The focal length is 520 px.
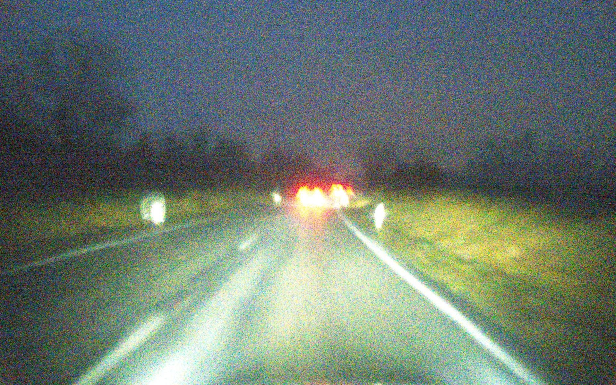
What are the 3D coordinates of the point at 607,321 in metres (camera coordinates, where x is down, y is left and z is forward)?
(1.73, -4.05, 7.13)

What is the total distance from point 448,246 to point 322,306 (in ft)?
34.3

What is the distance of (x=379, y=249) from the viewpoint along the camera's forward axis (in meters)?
14.2

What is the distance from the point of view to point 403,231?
2149 cm

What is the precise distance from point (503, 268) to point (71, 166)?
2252cm

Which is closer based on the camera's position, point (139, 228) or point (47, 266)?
point (47, 266)

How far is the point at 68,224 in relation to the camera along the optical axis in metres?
19.7

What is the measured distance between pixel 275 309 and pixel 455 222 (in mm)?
15955

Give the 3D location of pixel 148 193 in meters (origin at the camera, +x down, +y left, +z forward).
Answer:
(0.28, 10.95, 34.37)

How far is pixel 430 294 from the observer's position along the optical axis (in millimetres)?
8103

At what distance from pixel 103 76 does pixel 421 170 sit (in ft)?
70.0

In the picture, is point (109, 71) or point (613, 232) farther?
point (109, 71)

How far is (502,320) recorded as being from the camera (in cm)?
654

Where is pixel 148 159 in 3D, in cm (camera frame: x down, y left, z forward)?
(-197, 1154, 3626)

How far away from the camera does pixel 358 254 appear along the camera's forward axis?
1280cm

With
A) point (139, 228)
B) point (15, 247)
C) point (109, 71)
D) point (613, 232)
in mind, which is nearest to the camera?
point (613, 232)

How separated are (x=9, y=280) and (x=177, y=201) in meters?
28.0

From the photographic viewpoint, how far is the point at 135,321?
19.5ft

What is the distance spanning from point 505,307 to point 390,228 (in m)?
14.5

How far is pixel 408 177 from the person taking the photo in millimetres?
31364

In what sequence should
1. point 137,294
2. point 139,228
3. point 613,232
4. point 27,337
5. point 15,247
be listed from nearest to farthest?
point 27,337, point 137,294, point 613,232, point 15,247, point 139,228

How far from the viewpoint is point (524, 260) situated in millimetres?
11481

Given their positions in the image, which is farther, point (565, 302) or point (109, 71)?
point (109, 71)
